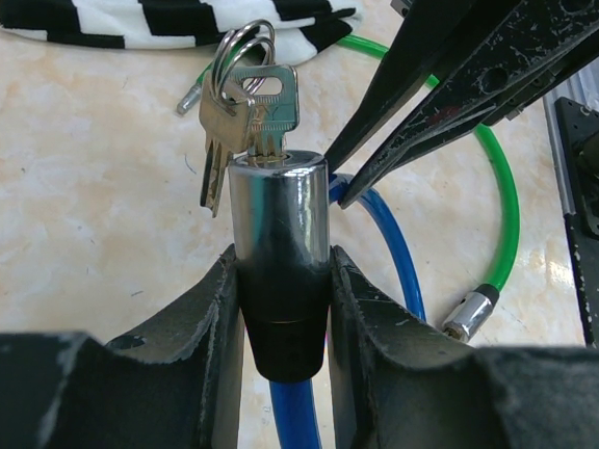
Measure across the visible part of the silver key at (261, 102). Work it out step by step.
True span ≈ 2.2 cm
Edges: (259, 65), (266, 154)
Span in the image = √((266 − 259)² + (154 − 65)²) = 89 px
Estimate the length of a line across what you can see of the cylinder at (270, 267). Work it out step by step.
True span ≈ 2.3 cm
Edges: (237, 270), (329, 263)
Span in the image = √((329 − 237)² + (270 − 263)²) = 92 px
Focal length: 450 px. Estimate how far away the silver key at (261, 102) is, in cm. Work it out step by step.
Distance from the camera = focal length × true span / span in the image = 450 × 2.2 / 89 = 11.1 cm
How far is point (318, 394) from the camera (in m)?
0.284
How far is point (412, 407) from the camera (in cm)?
5.0
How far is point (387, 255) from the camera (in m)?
0.355
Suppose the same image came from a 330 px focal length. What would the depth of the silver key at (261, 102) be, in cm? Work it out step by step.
Distance from the camera = focal length × true span / span in the image = 330 × 2.2 / 89 = 8.2 cm
